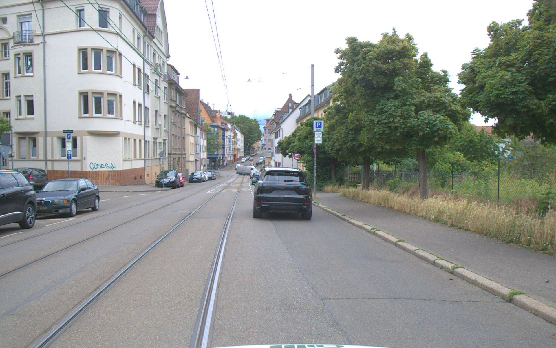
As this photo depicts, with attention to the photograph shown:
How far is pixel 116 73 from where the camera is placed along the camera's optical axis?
3802 centimetres

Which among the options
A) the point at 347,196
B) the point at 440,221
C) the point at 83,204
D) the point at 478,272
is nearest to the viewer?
the point at 478,272

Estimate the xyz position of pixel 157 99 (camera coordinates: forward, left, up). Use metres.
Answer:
(52.02, 13.96, 7.55)

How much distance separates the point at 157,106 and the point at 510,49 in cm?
4683

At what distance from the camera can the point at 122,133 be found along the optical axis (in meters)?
39.1

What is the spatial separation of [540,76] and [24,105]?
131 ft

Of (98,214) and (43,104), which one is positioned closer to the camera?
(98,214)

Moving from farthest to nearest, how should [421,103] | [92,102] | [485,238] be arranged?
[92,102], [421,103], [485,238]

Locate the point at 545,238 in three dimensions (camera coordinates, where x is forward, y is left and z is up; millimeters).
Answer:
(9063, -5100, -1247)

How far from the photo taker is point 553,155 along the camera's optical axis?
28777 millimetres

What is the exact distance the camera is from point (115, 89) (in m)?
37.7

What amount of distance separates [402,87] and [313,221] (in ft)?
16.7

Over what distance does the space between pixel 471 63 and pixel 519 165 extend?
21784 millimetres

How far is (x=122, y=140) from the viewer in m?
39.0

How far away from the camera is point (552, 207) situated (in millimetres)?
10370

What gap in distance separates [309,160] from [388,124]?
21437mm

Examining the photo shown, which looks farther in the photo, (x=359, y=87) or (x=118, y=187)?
(x=118, y=187)

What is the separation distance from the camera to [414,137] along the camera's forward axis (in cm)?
1532

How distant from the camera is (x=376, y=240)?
443 inches

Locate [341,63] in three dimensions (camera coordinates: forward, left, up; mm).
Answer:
(18000, -2266, 3939)

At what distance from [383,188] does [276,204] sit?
424 inches

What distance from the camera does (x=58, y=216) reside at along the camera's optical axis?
18.2 metres
